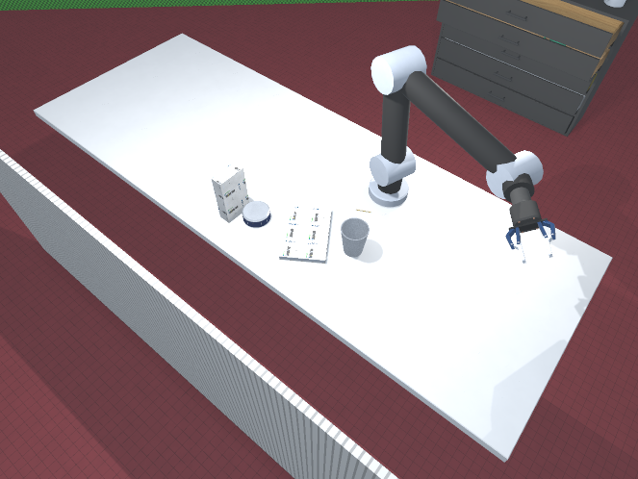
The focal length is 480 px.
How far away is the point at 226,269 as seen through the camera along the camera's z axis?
210.4cm

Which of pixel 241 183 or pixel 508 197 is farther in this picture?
pixel 241 183

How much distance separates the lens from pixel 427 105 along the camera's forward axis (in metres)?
1.203

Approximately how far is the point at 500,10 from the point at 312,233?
170.8 cm

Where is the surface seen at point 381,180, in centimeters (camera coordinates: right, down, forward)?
(18.9, -17.9, 143.5)

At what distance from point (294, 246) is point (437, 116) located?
1.751ft

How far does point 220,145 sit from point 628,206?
2010 millimetres

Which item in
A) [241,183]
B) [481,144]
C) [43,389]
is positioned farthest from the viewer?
[43,389]

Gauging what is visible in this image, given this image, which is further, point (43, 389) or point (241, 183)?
point (43, 389)

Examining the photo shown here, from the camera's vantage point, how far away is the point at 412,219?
1.476 metres

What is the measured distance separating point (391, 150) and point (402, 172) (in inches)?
3.45

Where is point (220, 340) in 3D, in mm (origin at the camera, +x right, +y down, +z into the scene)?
(-208, 216, 1024)

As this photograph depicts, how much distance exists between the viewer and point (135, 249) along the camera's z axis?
2168 millimetres

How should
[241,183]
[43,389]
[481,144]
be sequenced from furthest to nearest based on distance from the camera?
[43,389], [241,183], [481,144]

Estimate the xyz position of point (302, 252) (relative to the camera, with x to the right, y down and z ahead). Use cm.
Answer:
(-4.7, 3.7, 137.9)

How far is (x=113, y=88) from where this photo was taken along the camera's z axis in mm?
1868

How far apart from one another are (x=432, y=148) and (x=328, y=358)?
4.387 ft

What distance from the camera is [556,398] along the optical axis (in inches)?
69.34

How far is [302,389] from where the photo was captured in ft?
5.856

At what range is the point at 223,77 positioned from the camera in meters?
1.920

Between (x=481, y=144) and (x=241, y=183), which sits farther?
(x=241, y=183)

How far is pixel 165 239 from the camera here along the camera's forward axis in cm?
220.5

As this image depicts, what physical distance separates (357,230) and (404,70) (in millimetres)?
456
